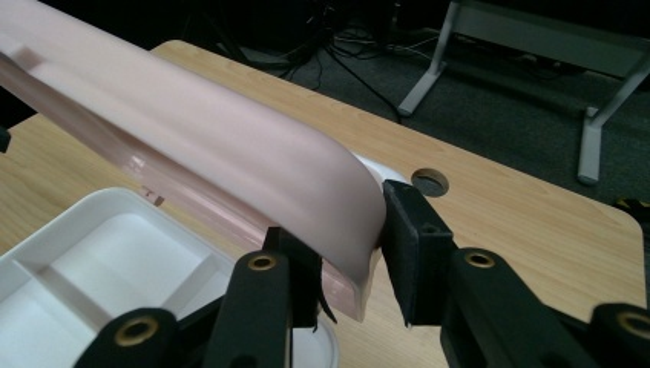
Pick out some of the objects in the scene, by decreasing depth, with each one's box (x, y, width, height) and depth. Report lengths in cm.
white metal desk frame: [399, 0, 251, 184], 130.1 cm
white divided tray: [0, 189, 339, 179], 24.1 cm

